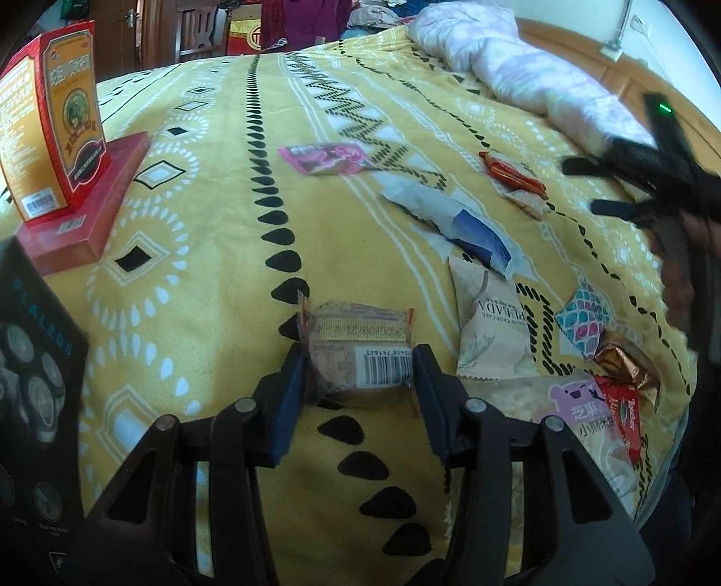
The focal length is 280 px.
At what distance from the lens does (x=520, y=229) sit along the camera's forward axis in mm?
210

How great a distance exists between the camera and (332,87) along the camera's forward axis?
1.288 feet

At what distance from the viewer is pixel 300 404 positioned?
93mm

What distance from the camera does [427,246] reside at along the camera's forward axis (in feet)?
0.553

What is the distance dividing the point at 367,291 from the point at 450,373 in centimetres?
5.7

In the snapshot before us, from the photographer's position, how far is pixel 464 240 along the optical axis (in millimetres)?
172

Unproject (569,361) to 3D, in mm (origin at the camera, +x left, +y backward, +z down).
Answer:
(-135, -132, 47)

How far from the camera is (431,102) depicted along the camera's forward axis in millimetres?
426

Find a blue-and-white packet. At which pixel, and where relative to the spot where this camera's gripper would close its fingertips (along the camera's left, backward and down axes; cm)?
[455,221], offset (-6.7, -4.4, -7.8)

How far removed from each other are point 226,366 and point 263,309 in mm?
32

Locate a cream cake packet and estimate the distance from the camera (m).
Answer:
(494, 334), 0.123 m

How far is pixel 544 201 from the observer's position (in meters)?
0.264

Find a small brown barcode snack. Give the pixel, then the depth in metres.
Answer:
(361, 356), 0.105 metres

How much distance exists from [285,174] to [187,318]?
5.27 inches

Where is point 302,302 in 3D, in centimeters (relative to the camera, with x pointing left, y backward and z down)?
(2.5, -12.6, 0.8)

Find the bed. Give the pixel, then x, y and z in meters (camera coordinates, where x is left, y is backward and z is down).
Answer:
(216, 189), at (0.098, -0.169, -0.068)

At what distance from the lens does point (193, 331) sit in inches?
4.18

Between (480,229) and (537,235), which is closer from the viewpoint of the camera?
(480,229)

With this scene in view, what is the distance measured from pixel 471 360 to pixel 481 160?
284 millimetres

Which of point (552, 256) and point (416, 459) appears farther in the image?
point (552, 256)

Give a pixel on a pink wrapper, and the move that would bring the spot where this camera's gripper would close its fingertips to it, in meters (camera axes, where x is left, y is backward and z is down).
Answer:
(327, 158), offset (0.024, -0.089, -0.145)

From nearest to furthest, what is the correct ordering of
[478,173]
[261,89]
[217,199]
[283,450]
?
[283,450] → [217,199] → [478,173] → [261,89]
